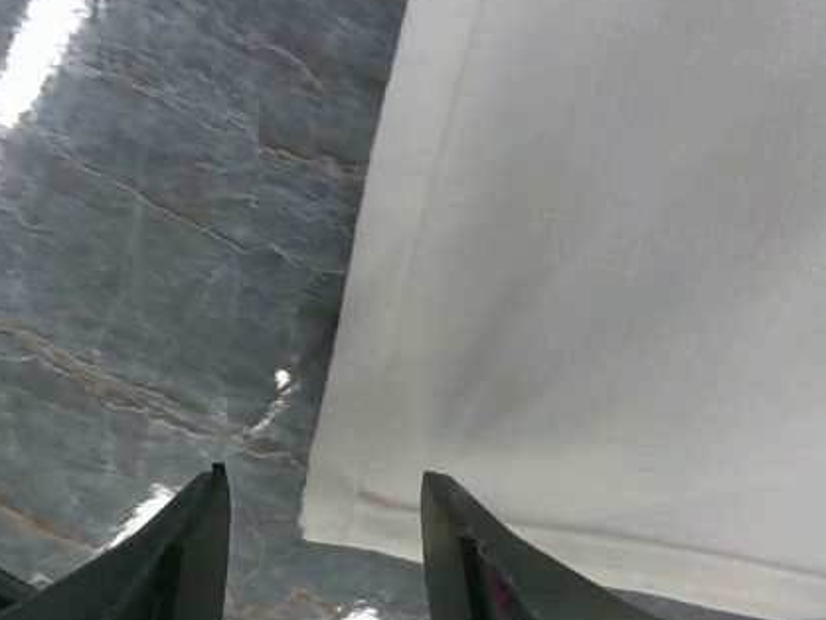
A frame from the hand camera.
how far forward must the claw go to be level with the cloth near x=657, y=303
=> 25 mm
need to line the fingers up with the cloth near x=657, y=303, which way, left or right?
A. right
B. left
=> A
